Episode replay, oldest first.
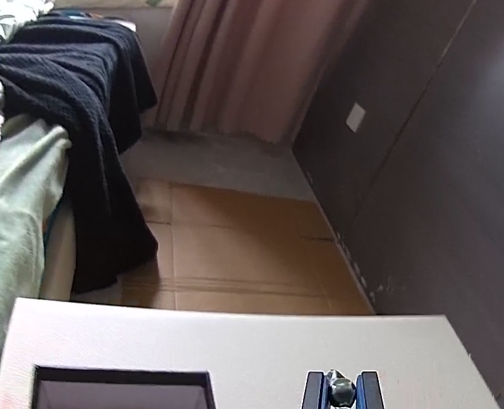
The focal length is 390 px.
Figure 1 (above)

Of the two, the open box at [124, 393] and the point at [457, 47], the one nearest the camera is the open box at [124, 393].
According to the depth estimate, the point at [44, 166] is 45cm from the camera.
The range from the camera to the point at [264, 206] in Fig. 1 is 135cm.
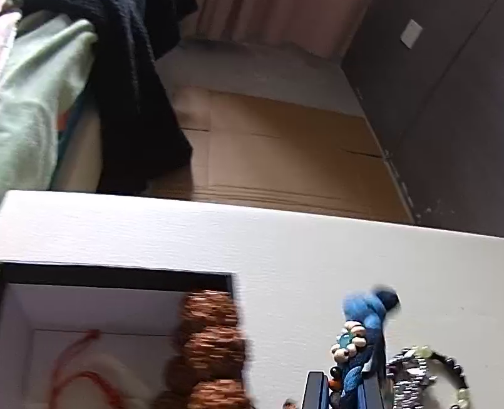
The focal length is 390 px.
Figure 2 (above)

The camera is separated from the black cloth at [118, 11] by 51cm.
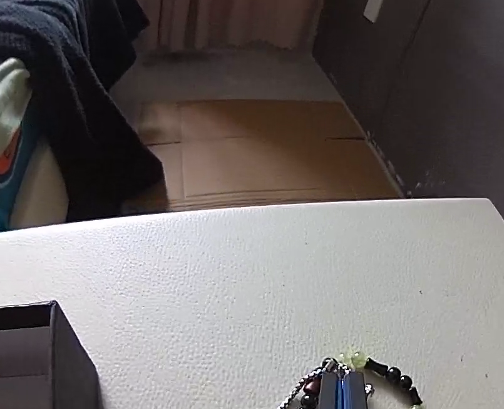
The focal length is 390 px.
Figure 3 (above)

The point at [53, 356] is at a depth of 11cm.
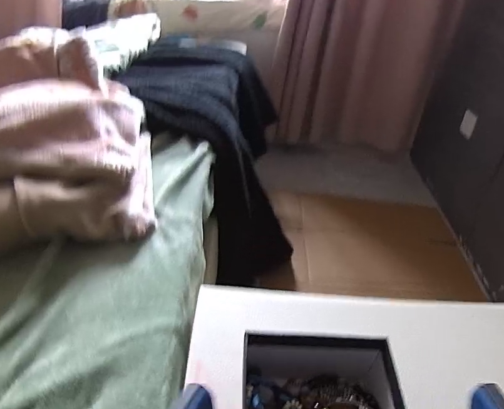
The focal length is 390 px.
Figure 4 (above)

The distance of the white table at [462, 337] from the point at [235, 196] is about 52cm.
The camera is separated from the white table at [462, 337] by 32cm.
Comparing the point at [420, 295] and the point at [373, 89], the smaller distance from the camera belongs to the point at [420, 295].
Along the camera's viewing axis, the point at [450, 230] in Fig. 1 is 81cm out.
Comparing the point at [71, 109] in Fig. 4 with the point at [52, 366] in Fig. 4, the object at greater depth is the point at [71, 109] in Fig. 4.
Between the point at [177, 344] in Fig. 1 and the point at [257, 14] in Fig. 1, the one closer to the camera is the point at [177, 344] in Fig. 1.
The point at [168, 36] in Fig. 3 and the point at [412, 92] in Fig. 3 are 92cm apart.
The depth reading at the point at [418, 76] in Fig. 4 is 144cm.
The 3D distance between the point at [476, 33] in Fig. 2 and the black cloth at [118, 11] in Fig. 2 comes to 84cm.
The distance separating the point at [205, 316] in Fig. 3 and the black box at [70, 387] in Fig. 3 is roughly 8cm.
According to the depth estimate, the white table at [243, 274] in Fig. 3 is 21cm from the camera.
